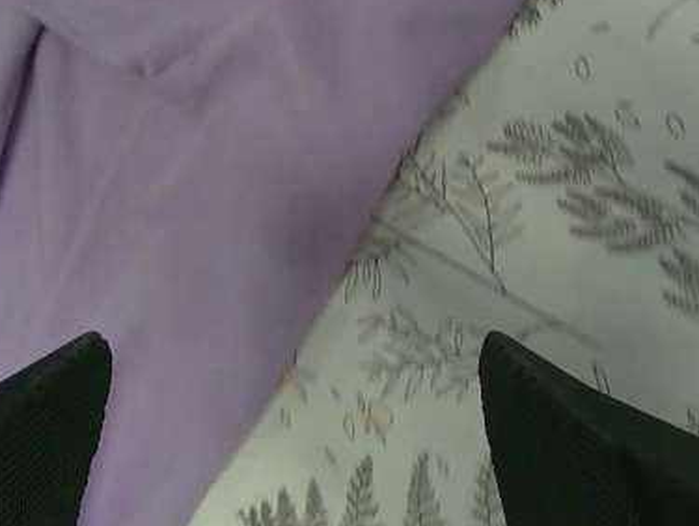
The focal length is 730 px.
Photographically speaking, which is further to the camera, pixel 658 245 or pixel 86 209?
pixel 86 209

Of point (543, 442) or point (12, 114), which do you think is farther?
point (12, 114)

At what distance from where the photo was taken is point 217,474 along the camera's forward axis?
0.24 metres

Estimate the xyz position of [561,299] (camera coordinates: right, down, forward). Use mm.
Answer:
(52, 9, 185)

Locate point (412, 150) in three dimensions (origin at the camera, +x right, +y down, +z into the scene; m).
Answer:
(0.017, -0.030, 0.197)

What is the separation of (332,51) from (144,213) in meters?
0.08

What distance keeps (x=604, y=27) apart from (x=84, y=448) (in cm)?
14.6

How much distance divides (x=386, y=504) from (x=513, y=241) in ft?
0.28

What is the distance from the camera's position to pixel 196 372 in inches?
9.35

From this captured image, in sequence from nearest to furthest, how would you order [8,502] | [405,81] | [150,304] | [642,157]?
[8,502]
[642,157]
[405,81]
[150,304]

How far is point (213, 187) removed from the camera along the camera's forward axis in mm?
226

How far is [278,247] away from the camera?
0.22 m

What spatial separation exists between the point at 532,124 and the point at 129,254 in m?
0.14

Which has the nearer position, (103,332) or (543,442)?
(543,442)

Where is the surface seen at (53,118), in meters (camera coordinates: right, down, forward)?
(-0.105, -0.051, 0.253)

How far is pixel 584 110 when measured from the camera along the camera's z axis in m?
0.18

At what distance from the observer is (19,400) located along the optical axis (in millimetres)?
102

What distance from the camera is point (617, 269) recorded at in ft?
0.59

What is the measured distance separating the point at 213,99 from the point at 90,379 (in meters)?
0.12

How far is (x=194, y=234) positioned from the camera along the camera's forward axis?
0.23 metres

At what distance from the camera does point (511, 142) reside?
186mm

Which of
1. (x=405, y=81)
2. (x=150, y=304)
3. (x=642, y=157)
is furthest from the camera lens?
(x=150, y=304)

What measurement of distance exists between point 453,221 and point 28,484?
126 millimetres
